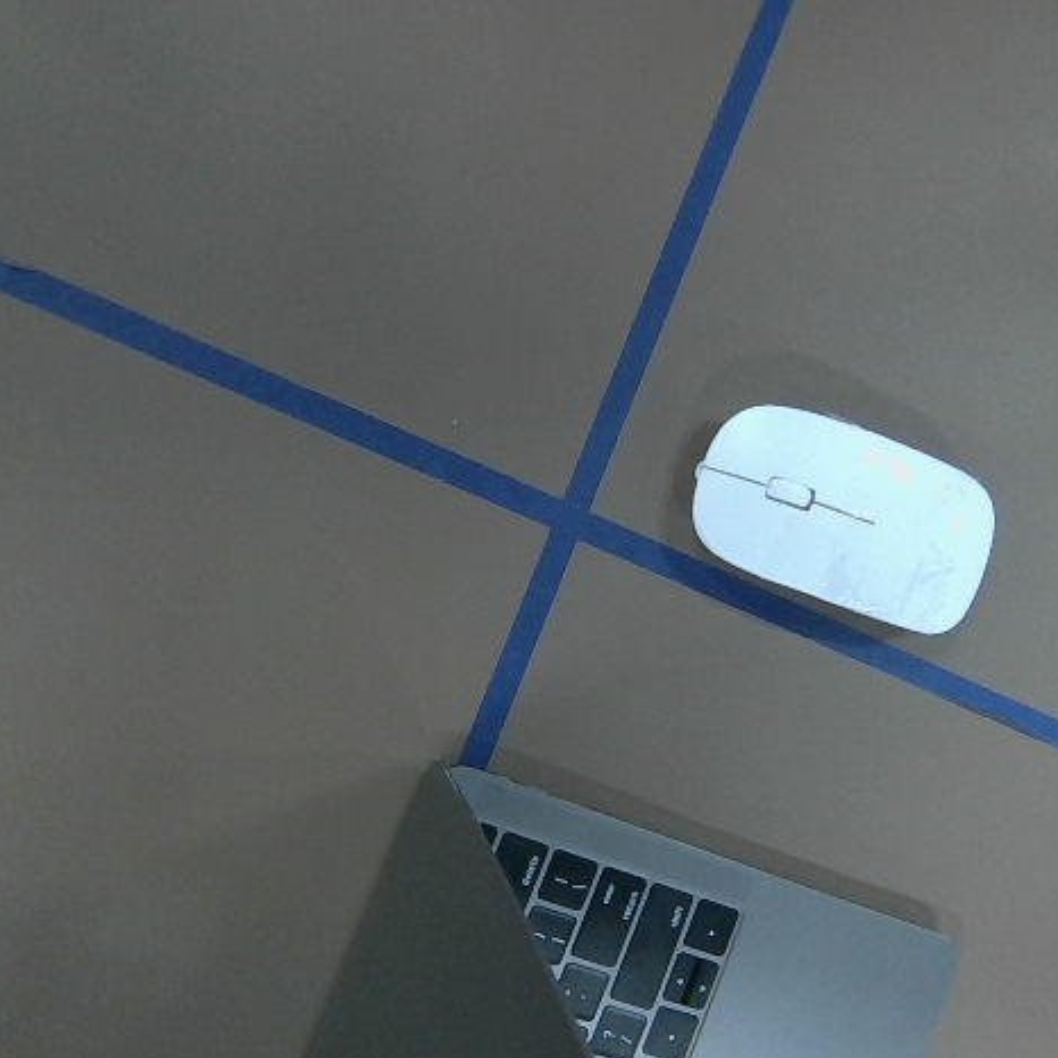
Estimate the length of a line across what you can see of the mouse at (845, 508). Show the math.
Actual size: about 5.8 cm
Edge pixels: (813, 595), (873, 433)
Size in pixels = sqrt((873 - 813)^2 + (595 - 433)^2) = 173 px
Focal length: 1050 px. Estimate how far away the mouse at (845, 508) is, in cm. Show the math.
Depth = focal length * actual size / size in pixels = 1050 * 5.8 / 173 = 35.2 cm
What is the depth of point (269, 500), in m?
0.32
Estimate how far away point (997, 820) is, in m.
0.40
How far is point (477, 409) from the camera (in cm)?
33.4
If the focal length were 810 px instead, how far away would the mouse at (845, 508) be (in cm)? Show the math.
Depth = focal length * actual size / size in pixels = 810 * 5.8 / 173 = 27.2 cm
